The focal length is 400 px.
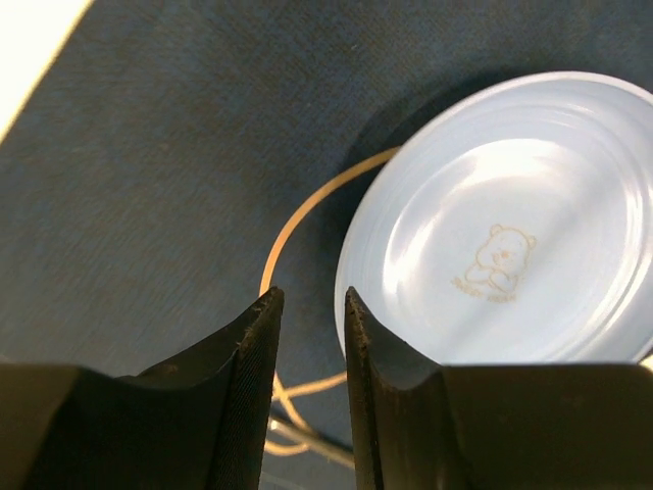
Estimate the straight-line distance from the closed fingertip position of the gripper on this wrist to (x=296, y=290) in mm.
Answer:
62

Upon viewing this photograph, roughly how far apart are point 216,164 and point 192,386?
13.6 cm

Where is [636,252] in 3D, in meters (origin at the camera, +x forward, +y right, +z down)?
(0.232, 0.181, 0.002)

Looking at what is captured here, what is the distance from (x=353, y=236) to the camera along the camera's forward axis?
0.19 m

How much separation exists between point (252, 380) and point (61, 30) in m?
0.15

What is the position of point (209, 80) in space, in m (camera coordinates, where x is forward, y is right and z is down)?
(0.166, -0.049, -0.070)

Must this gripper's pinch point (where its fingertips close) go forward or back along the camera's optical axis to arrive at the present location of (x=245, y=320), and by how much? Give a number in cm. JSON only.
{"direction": "back", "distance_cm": 3.9}

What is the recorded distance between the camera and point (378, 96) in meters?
0.18

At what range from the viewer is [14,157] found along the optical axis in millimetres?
167

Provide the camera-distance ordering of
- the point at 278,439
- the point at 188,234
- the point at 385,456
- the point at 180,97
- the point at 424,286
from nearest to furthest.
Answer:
the point at 385,456 → the point at 180,97 → the point at 188,234 → the point at 424,286 → the point at 278,439

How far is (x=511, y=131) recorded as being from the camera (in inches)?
7.48

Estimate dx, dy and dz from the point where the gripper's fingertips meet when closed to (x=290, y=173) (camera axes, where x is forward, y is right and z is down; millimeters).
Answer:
(36, -11, -52)

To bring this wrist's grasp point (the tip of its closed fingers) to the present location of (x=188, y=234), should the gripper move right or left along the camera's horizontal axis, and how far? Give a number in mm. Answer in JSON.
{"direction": "left", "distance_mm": 60}

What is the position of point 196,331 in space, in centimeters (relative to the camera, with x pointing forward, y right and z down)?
(21.1, -6.9, 4.4)

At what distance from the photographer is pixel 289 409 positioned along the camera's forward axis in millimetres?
241

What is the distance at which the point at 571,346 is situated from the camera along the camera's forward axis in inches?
9.80

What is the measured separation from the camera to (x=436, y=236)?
21.0cm

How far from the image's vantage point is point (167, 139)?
173 millimetres

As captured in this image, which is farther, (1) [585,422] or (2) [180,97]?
(2) [180,97]

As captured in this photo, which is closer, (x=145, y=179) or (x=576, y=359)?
(x=145, y=179)

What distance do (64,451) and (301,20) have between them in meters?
0.17

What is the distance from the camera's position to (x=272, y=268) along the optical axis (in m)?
0.20

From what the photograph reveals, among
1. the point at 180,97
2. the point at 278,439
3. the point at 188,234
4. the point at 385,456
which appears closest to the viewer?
the point at 385,456

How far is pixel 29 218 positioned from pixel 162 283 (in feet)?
0.21

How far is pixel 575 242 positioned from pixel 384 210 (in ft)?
0.39

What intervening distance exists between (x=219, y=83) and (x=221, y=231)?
66mm

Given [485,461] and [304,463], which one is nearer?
[485,461]
